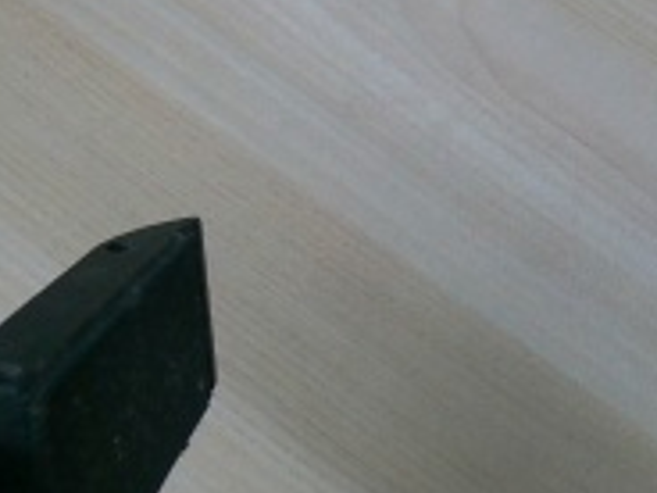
The point at (173, 362) or the point at (440, 294), which one's closer? The point at (173, 362), I think.
Looking at this photo, what's the depth of the point at (487, 98)? It's 18.3 centimeters away.
What is the direct line distance between the point at (248, 412) and the point at (176, 391)? I'd say 8.1 centimeters.
how far away is the point at (248, 412) from the camera in this shot It's about 17.1 centimeters away.
How far is the point at (55, 144) from me, looking through this camera? I'd estimate 19.3 centimeters.
Compare the depth of the point at (176, 391) and the point at (526, 376). Which is farther? The point at (526, 376), I'd say.
The point at (487, 98) is how far from the point at (173, 362)? I get 11.7 centimeters.
What's the distance between the point at (55, 144) and the point at (440, 294)? Looks like 9.7 centimeters.
